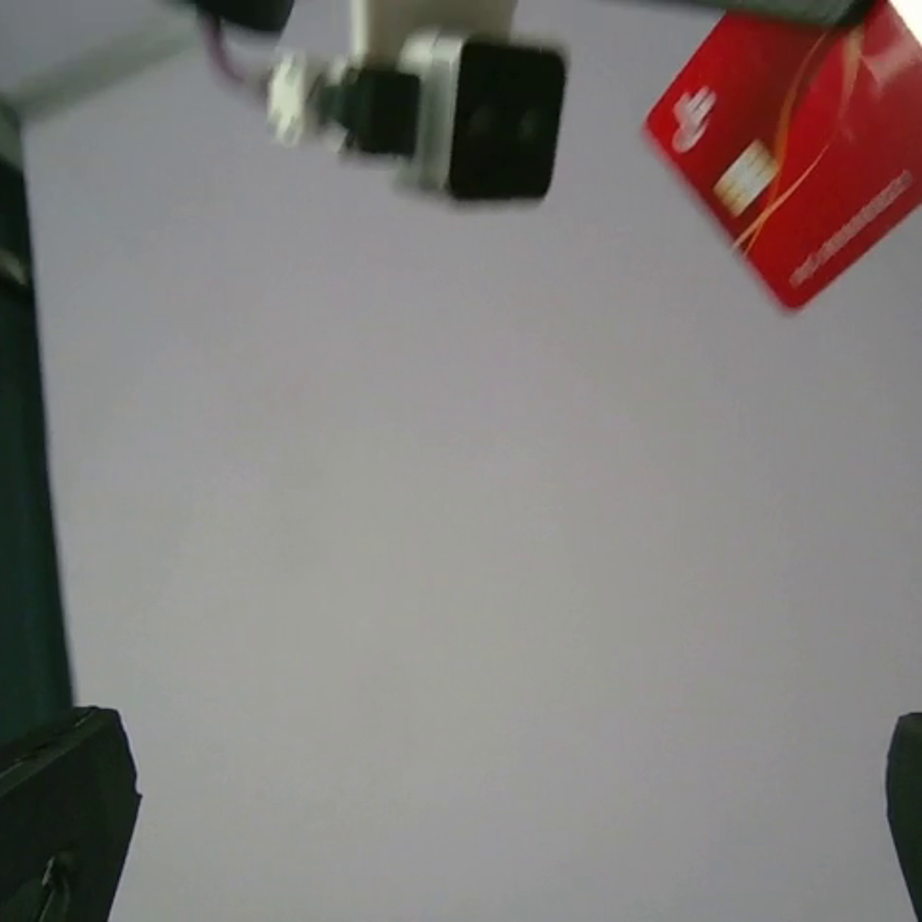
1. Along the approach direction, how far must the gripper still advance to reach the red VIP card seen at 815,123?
It's 9.3 cm.
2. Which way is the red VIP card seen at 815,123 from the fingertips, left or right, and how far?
5.5 cm to the right, approximately.
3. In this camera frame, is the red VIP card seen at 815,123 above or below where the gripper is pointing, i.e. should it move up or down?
The answer is up.
